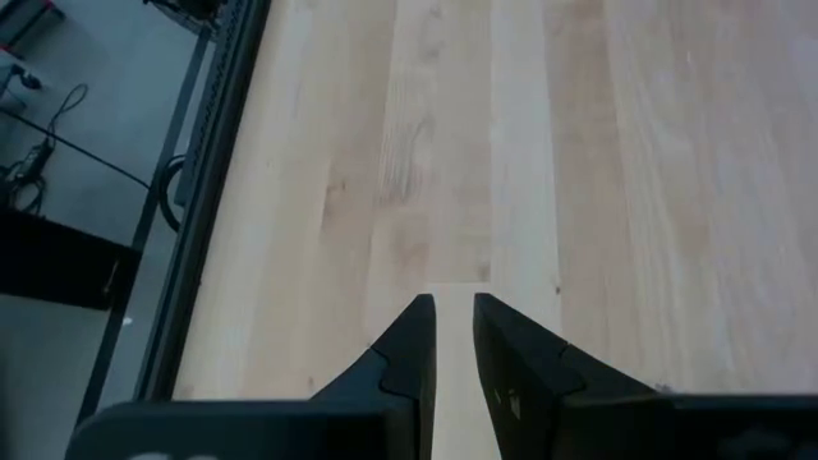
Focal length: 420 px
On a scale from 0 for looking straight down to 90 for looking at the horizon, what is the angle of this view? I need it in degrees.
27 deg

